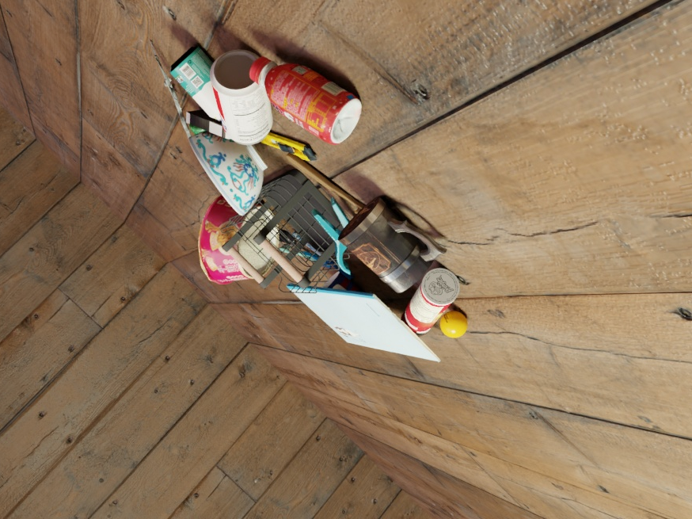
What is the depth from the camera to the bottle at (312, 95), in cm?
83.0
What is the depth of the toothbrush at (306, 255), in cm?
141.5
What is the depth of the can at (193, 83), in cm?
102.8
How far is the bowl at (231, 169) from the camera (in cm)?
110.7
